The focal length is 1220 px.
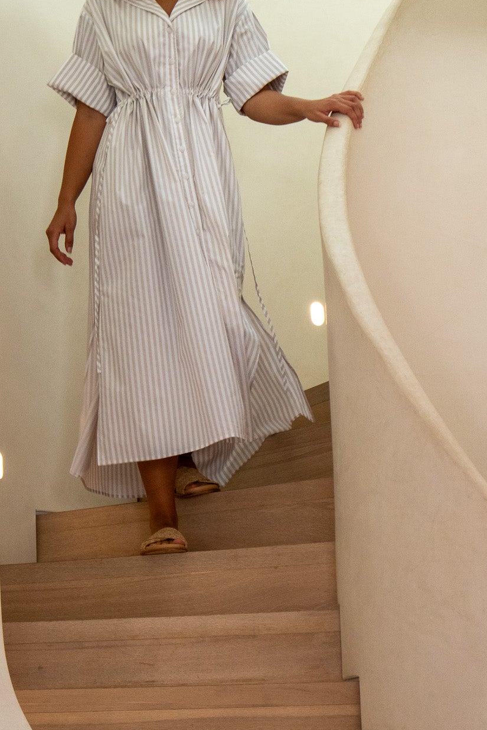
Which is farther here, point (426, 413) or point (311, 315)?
point (311, 315)

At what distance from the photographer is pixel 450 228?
143 inches

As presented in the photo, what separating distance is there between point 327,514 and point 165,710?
85cm

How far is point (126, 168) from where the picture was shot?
3270mm

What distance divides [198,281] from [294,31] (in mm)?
1843

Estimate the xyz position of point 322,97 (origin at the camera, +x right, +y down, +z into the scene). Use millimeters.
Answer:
(292, -995, 4535)

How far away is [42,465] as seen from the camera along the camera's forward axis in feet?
13.3

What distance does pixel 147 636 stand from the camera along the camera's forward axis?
2.77m

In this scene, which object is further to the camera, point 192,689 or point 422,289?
point 422,289

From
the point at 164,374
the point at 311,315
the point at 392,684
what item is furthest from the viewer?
the point at 311,315

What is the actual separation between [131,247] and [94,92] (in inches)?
19.9

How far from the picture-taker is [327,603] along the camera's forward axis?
2927 millimetres

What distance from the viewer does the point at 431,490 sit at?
2.64 m

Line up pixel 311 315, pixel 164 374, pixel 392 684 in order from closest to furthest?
pixel 392 684
pixel 164 374
pixel 311 315

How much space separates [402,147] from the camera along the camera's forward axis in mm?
3605

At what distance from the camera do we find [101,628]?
280cm

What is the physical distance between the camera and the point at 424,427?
2.65m

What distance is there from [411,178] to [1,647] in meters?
2.23

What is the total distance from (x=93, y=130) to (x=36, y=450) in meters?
1.15

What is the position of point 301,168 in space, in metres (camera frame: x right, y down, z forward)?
(0.22, -0.74, 4.62)

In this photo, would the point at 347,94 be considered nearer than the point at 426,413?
No

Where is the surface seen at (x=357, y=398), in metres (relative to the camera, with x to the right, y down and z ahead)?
(0.27, 0.08, 2.85)

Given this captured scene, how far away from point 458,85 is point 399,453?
1.42 meters
